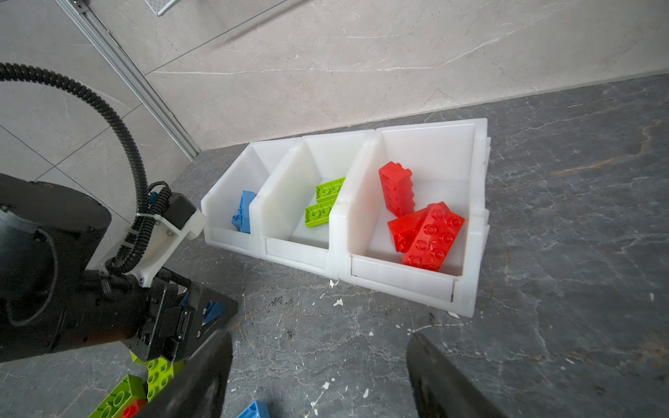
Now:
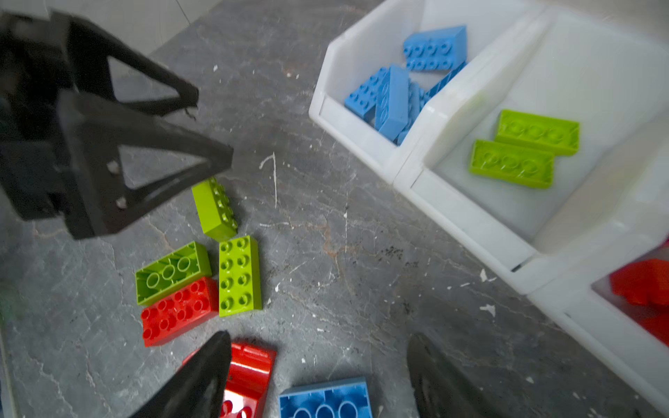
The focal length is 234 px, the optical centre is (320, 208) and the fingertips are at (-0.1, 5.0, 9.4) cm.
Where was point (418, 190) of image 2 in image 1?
[270, 252]
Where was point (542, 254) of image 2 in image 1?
[328, 249]
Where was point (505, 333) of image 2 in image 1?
[351, 312]
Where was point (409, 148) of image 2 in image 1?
[254, 232]
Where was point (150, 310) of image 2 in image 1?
out of view
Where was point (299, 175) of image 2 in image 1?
[210, 285]
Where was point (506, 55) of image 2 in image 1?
[285, 166]
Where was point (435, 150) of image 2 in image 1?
[269, 225]
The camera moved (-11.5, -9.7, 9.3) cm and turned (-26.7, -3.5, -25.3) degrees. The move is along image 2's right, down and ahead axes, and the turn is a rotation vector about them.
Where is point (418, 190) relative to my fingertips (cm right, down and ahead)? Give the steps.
Match in image 1: (270, 252)
Lens distortion: small
Without the rotation = (270, 252) rotated by (26.7, 3.5, 25.3) degrees = (293, 121)
Parallax in x = 293 - 418 = -125 px
Pixels from centre = 293 - 320 = -27 px
Depth = (focal length · move right - pixels from centre · move ahead) / parallax = (234 · (-11.5) - (-27) · 9.3) / (-125) = (-2691 - (-251.1)) / (-125) = -2439.9 / (-125) = 19.5 cm
Right of the camera = (x - centre x) · depth / focal length = (418 - 320) · 19.5 / 234 = 8.2 cm
Down from the camera = (y - centre y) · depth / focal length = (190 - 208) · 19.5 / 234 = -1.5 cm
From the fingertips = (right, down, depth) - fingertips = (8.2, -1.5, 19.5) - (-0.1, 5.0, 9.4) = (8.3, -6.5, 10.1) cm
Is that point where the fingertips would close? no
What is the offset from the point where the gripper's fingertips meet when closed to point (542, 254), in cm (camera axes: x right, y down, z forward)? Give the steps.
Match in image 1: (328, 249)
Lens distortion: small
Without the rotation = (328, 249) rotated by (26.7, 3.5, 25.3) degrees = (348, 144)
Parallax in x = 348 - 542 = -194 px
Pixels from centre = 348 - 320 = 28 px
Depth = (focal length · move right - pixels from centre · move ahead) / parallax = (234 · (-11.5) - 28 · 9.3) / (-194) = (-2691 - 260.4) / (-194) = -2951.4 / (-194) = 15.2 cm
Right of the camera ≈ 14.5 cm
Down from the camera ≈ 2.8 cm
From the fingertips = (right, down, depth) - fingertips = (14.5, 2.8, 15.2) - (-0.1, 5.0, 9.4) = (14.6, -2.2, 5.8) cm
Is that point where the fingertips would close? no
